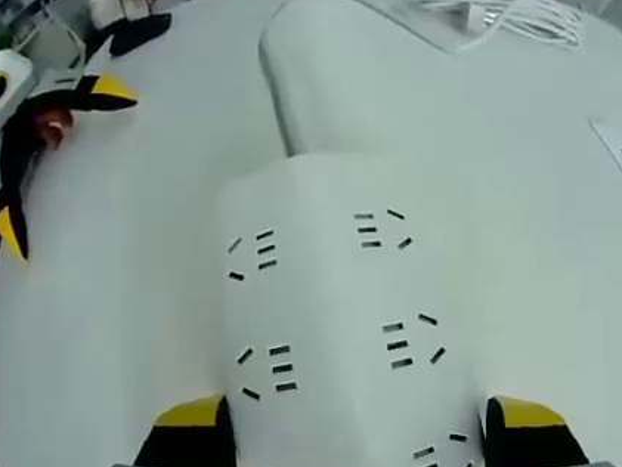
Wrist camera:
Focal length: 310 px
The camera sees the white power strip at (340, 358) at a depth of 0.096 m.
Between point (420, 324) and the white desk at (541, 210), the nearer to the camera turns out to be point (420, 324).
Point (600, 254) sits 0.125 m from the camera.
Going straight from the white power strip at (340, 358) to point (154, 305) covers 0.106 m.
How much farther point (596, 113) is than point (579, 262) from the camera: 0.061 m.
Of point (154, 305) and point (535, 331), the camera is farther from point (154, 305).
